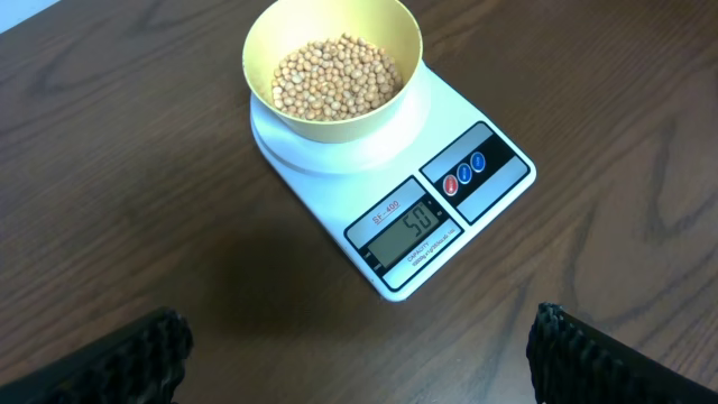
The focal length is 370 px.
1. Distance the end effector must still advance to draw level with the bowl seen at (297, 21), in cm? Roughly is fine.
Approximately 23 cm.
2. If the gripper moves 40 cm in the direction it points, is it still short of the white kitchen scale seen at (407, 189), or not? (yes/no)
No
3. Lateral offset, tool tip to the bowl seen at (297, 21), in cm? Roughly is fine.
5 cm left or so.
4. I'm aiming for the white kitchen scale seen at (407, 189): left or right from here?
Easy: right.
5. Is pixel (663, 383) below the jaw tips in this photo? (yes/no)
Yes.
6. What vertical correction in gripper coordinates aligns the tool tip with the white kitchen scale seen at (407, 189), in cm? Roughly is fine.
You'd move 4 cm down.
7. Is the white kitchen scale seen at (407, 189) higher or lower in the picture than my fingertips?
The white kitchen scale seen at (407, 189) is higher in the picture.
